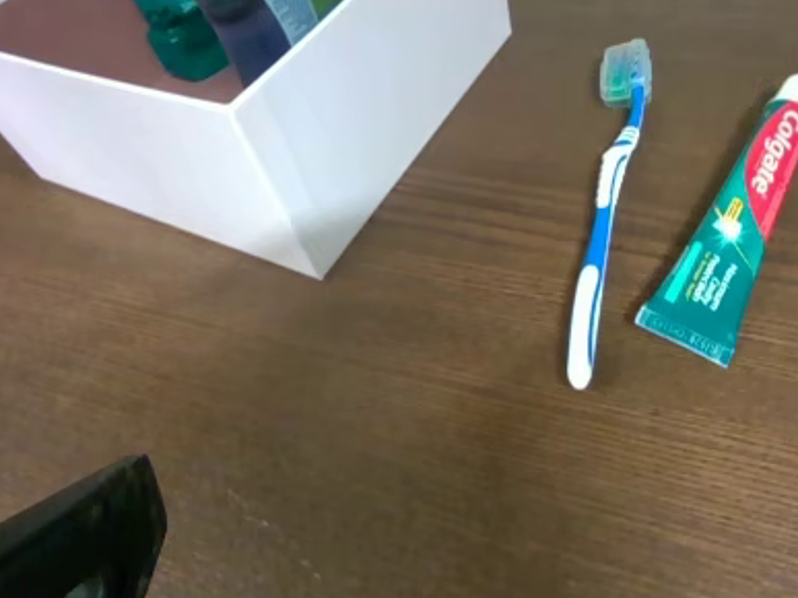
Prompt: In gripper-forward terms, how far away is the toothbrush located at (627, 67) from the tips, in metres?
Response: It's 0.261 m.

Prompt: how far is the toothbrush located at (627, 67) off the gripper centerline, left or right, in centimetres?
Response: From here, 6.9 cm to the right.

